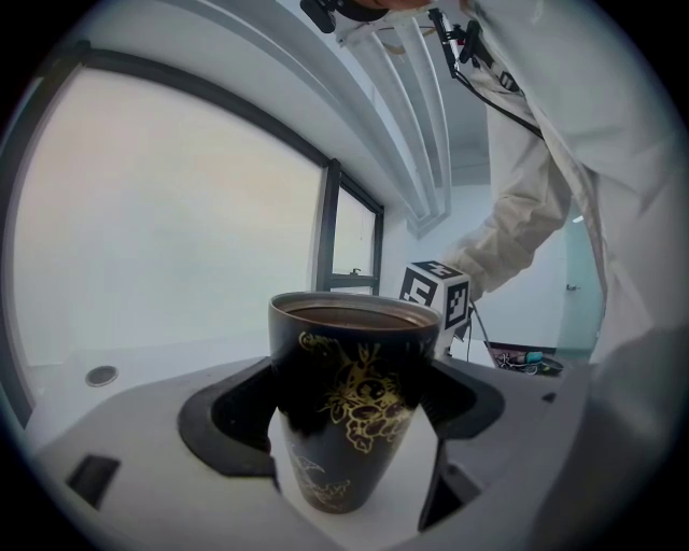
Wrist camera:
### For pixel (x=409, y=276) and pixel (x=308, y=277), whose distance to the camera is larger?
Pixel (x=308, y=277).

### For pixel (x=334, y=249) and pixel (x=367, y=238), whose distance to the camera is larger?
Pixel (x=367, y=238).

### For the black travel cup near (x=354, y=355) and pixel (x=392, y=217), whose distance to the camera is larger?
Pixel (x=392, y=217).

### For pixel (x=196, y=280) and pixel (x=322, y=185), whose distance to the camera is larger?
Pixel (x=322, y=185).

